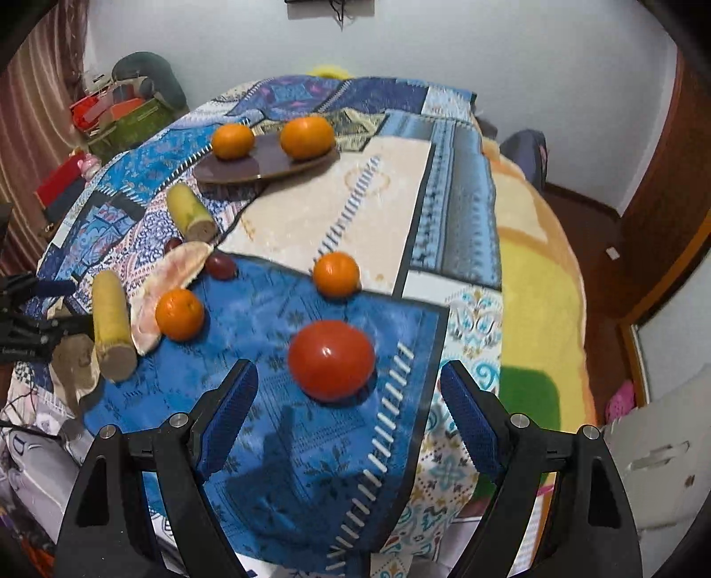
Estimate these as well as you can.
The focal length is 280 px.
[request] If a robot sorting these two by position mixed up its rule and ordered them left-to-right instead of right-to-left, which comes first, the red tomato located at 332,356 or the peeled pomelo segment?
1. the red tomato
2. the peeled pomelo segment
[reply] 2
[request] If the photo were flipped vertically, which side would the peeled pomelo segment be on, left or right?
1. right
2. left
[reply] 2
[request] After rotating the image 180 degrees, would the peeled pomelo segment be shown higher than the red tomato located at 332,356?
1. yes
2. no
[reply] 2
